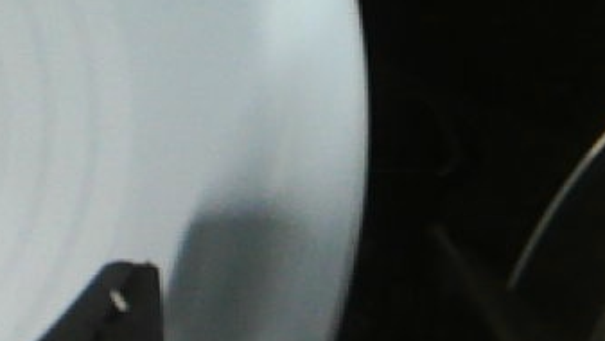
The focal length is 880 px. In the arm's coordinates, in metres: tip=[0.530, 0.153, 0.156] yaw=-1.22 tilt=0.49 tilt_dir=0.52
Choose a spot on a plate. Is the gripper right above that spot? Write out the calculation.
Plate: pixel (31, 33)
Where the gripper would land: (293, 322)
Gap right in the image ~ -0.041 m
Gap up in the image ~ 0.043 m
Image right, in the arm's axes = (cos(yaw), sin(yaw)) = (cos(-1.22), sin(-1.22)) = (0.344, -0.939)
Image up, in the arm's axes = (-sin(yaw), cos(yaw)) = (0.939, 0.344)
Move = gap right * image right + gap up * image up = -0.041 * (0.344, -0.939) + 0.043 * (0.939, 0.344) = (0.026, 0.053) m
Target = tip + move = (0.530, 0.153) + (0.026, 0.053) = (0.556, 0.206) m
Distance to move = sqrt(0.026**2 + 0.053**2) = 0.059 m
Lined up (within 0.02 m)? 0.059 >= 0.02, so no
